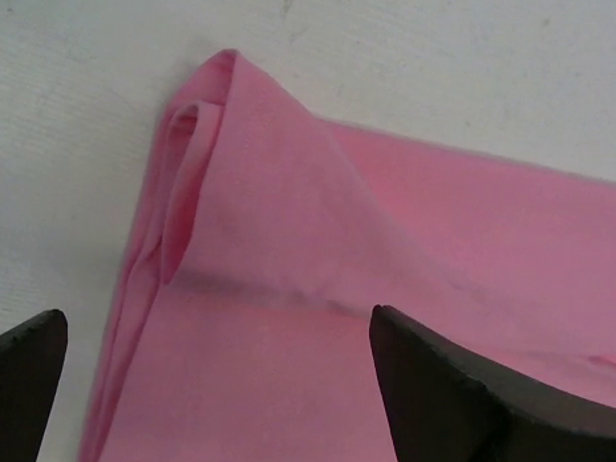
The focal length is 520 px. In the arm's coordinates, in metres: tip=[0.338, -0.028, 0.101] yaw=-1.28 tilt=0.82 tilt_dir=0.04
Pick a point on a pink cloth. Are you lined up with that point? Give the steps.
Pink cloth: at (284, 219)
Spot straight below the gripper: (185, 282)
Gap right in the image ~ 0.040 m
Gap up in the image ~ 0.026 m
Image right, in the arm's axes = (cos(yaw), sin(yaw)) = (cos(-1.28), sin(-1.28)) = (0.287, -0.958)
Image up, in the arm's axes = (-sin(yaw), cos(yaw)) = (0.958, 0.287)
Move = gap right * image right + gap up * image up = 0.040 * (0.287, -0.958) + 0.026 * (0.958, 0.287) = (0.036, -0.031) m
New position = tip + move = (0.338, -0.028) + (0.036, -0.031) = (0.374, -0.059) m
Length of the move = sqrt(0.036**2 + (-0.031)**2) = 0.048 m
Lined up (within 0.02 m)? 0.048 >= 0.02, so no
